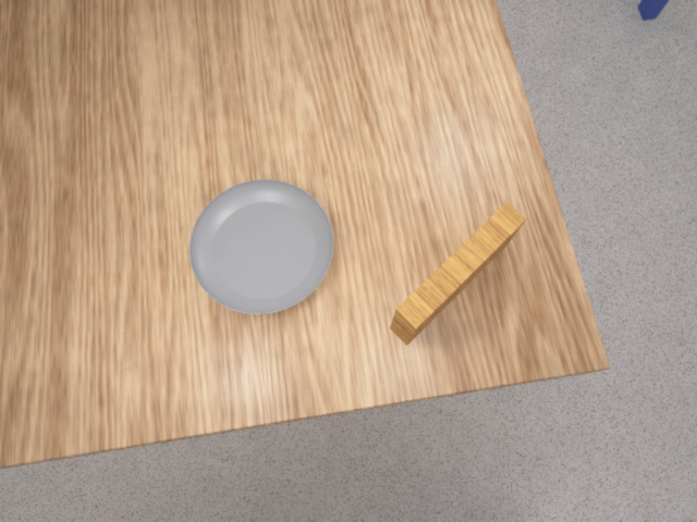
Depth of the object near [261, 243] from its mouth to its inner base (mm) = 25
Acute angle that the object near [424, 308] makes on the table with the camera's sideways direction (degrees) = 44
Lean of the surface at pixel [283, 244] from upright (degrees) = 90
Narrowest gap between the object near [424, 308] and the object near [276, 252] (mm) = 130
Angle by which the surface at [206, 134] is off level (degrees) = 0
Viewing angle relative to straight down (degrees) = 19
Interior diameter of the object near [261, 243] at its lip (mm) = 234
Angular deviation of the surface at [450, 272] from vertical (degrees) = 90
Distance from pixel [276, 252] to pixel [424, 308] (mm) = 288
